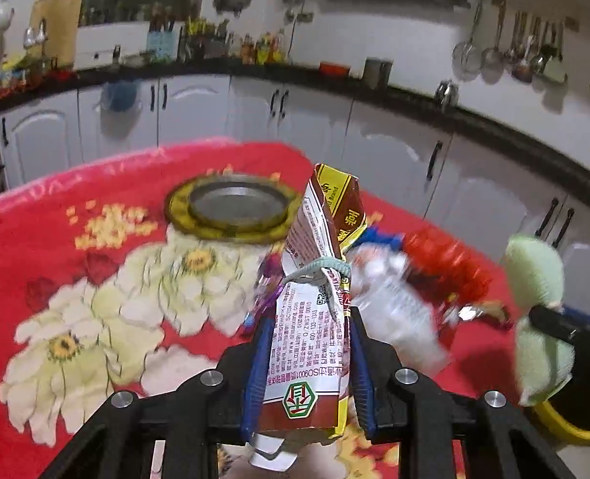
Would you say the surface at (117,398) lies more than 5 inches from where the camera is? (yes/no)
no
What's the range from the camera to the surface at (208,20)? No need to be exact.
I'd say 63 inches.
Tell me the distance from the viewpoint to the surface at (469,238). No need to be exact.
Depth: 33 inches.
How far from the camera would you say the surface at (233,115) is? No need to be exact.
The depth is 61 inches.
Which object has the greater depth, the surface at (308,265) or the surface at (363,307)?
I'd go with the surface at (363,307).
